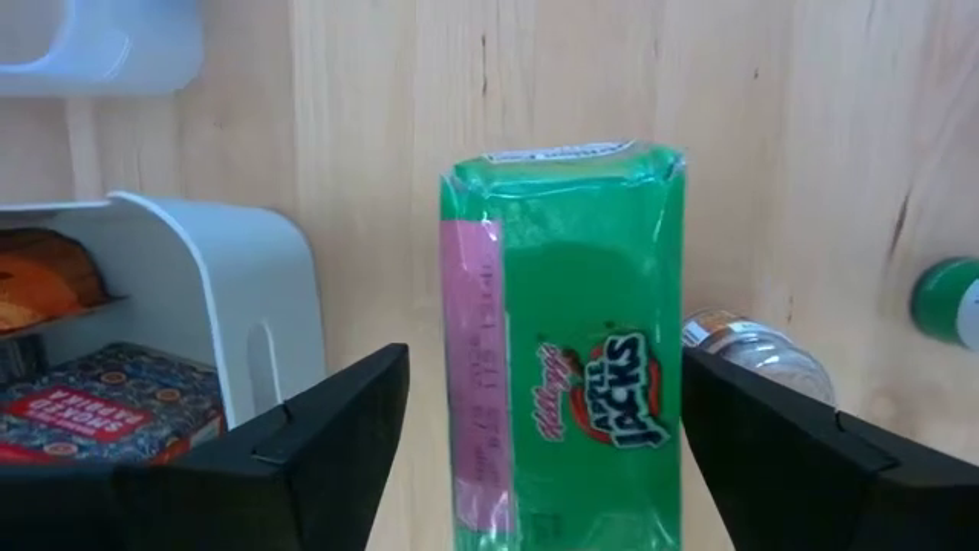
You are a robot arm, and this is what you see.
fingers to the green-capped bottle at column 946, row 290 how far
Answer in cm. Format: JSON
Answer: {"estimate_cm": 17.4}
